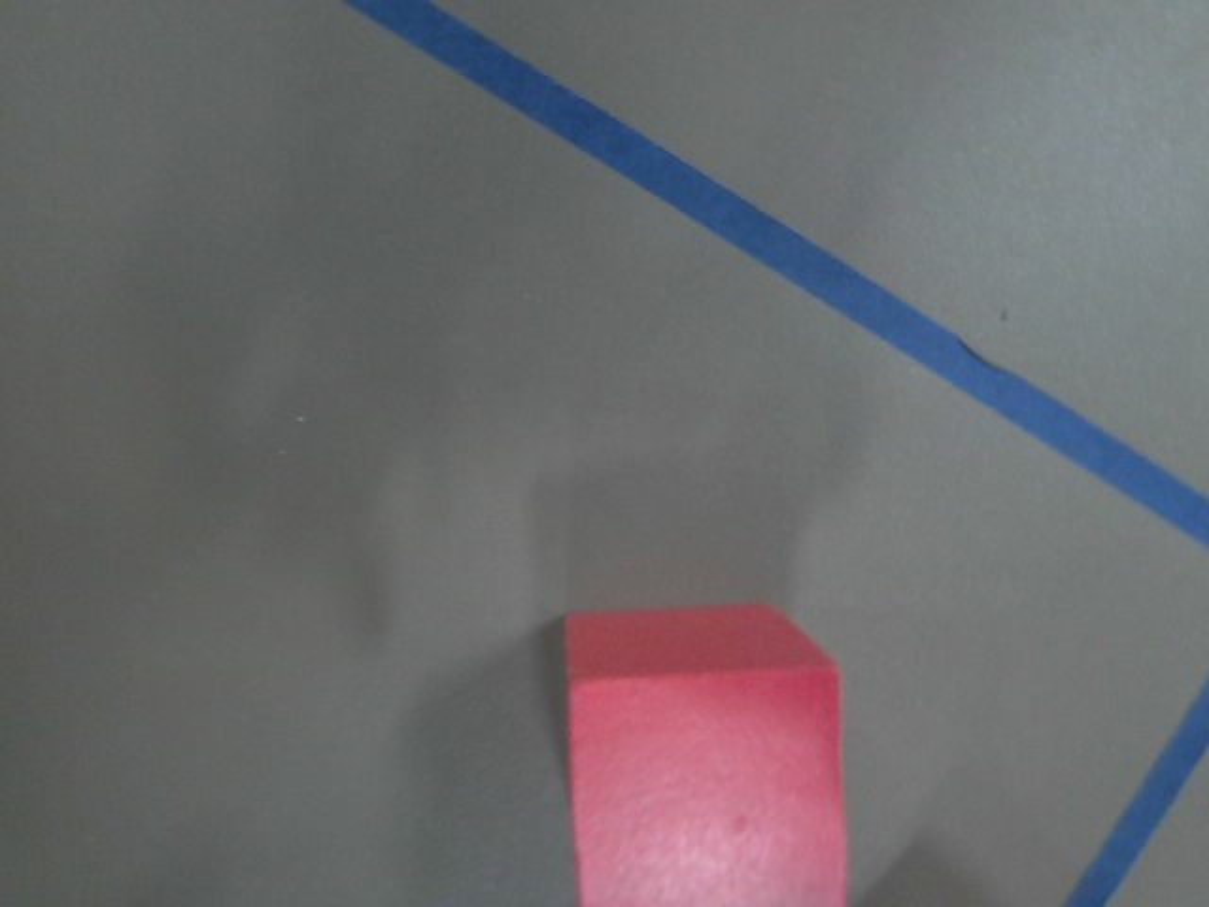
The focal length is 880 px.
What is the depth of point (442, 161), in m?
0.199
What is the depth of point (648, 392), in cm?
20.5
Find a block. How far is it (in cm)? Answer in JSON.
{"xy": [707, 766], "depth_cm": 15.9}
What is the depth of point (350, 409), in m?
0.202
